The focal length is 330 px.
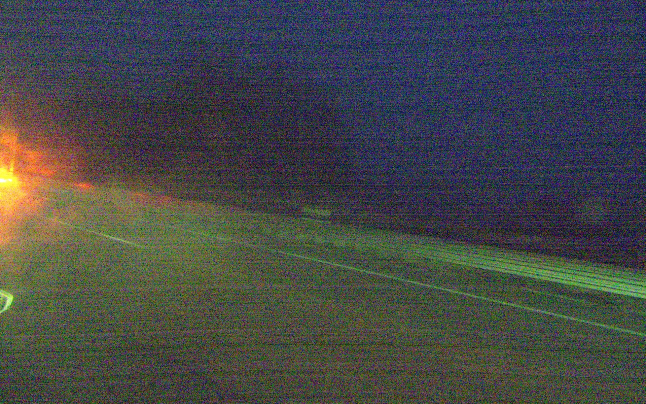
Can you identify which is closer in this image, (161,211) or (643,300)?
(643,300)

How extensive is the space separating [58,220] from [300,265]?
8.59 m

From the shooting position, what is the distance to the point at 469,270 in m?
11.1

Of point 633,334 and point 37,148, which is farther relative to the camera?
point 37,148

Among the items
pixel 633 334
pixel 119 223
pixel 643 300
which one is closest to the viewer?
pixel 633 334

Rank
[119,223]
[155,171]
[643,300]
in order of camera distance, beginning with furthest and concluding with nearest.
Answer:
[155,171]
[119,223]
[643,300]

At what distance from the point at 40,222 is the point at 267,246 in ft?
23.2

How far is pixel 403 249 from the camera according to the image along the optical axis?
40.5ft

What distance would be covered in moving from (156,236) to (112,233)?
143 centimetres

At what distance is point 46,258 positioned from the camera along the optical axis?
20.1ft

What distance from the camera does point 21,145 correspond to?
2080 cm

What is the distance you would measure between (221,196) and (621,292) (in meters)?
21.7

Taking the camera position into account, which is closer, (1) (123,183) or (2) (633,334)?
(2) (633,334)

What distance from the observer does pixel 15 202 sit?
67.9 ft

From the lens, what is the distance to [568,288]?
9.83 meters

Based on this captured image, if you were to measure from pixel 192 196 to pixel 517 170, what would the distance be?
27162 millimetres

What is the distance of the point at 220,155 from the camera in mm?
53581

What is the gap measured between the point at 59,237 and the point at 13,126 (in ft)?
59.4

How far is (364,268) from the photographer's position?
31.9ft

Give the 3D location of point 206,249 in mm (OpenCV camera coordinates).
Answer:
(-3372, 1062, 9483)

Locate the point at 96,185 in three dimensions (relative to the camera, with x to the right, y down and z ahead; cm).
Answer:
(-2317, -252, 3380)

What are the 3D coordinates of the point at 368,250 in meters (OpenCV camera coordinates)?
(1.97, 1.68, 14.65)

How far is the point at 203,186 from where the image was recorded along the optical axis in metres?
26.5
